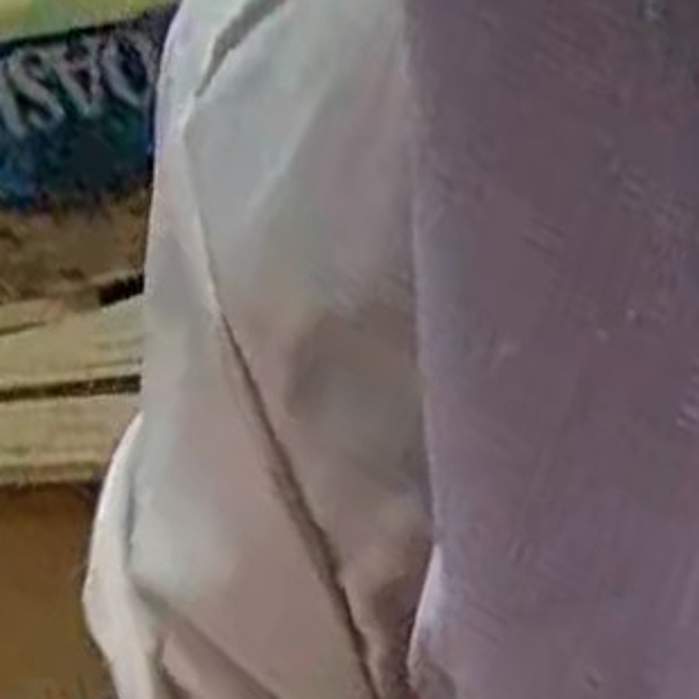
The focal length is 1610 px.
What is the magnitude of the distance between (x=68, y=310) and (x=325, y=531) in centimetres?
49.6

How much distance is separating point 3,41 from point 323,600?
1.621 feet

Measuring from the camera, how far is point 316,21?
0.235m

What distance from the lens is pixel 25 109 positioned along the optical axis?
705 mm

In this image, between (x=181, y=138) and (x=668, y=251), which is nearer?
(x=668, y=251)

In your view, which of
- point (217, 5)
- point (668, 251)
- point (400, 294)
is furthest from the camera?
point (217, 5)

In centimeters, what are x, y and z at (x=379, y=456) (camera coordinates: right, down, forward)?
(0.5, 1.6, 24.3)

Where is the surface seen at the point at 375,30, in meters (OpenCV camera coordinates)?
(0.004, -0.044, 0.227)

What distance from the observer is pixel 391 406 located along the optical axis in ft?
0.781

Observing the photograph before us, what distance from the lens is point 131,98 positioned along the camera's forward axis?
2.297 ft

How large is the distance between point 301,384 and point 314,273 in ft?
0.056

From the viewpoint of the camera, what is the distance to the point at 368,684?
261mm

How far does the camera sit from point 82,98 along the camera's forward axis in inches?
27.56

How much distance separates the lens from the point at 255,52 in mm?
244

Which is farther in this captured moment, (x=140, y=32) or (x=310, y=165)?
(x=140, y=32)

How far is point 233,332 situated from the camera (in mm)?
248

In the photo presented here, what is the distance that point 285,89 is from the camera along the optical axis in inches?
9.43

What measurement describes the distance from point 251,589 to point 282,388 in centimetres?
4.2

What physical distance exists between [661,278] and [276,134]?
0.067 meters

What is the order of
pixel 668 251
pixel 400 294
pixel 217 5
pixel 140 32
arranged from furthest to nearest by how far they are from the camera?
pixel 140 32, pixel 217 5, pixel 400 294, pixel 668 251

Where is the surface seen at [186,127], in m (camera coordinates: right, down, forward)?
(-0.026, -0.035, 0.259)

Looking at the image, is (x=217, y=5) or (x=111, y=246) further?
(x=111, y=246)
